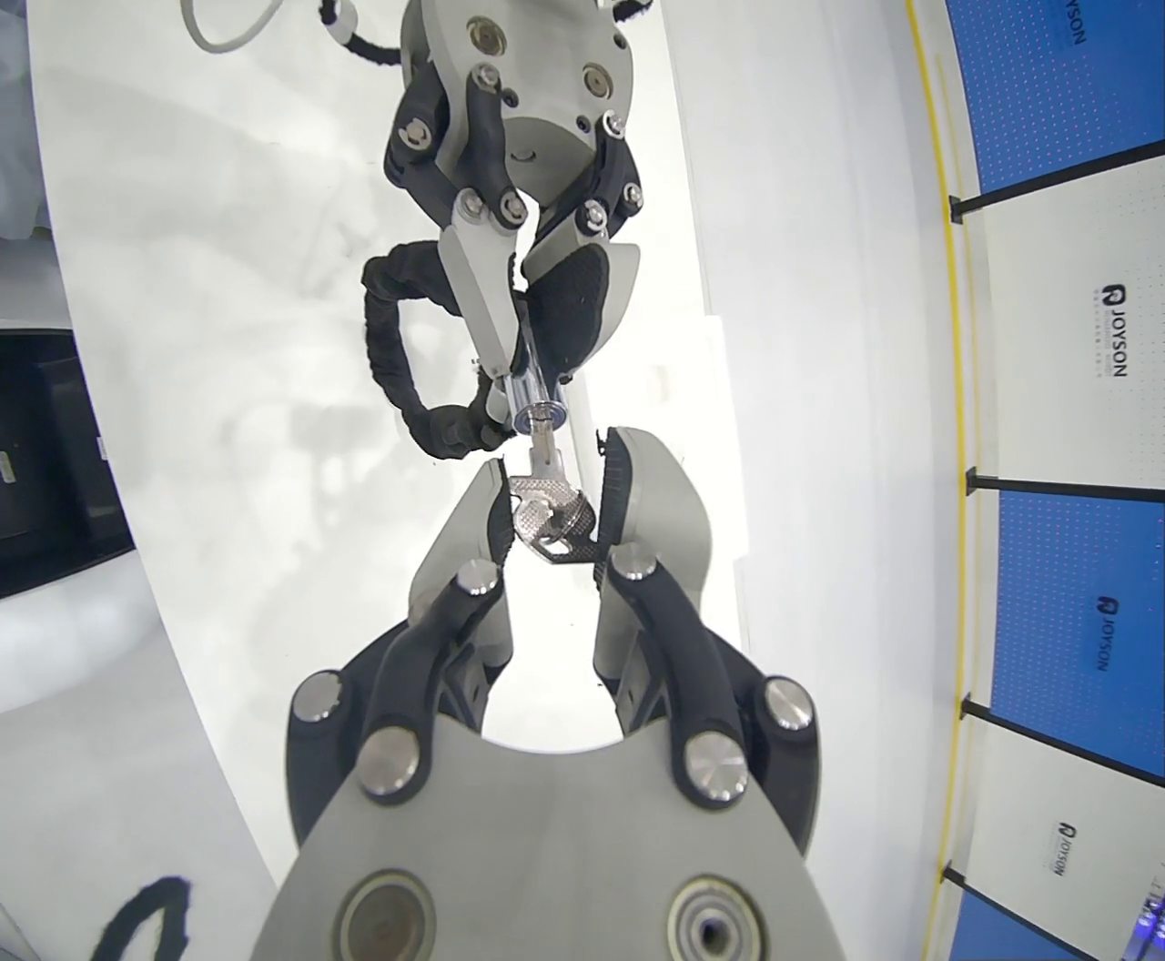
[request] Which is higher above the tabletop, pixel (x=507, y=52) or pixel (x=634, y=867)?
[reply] pixel (x=634, y=867)
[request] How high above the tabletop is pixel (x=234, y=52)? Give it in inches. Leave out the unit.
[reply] 0.0
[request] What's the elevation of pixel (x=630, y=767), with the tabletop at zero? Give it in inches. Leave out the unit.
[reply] 14.9
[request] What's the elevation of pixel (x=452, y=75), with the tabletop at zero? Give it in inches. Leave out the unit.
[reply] 11.5
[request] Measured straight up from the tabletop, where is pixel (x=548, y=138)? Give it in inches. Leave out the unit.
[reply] 11.2
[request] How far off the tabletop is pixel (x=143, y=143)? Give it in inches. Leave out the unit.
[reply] 0.0
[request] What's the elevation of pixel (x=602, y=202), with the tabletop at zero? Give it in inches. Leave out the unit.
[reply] 11.4
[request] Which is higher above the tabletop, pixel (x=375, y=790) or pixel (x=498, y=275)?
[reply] pixel (x=375, y=790)
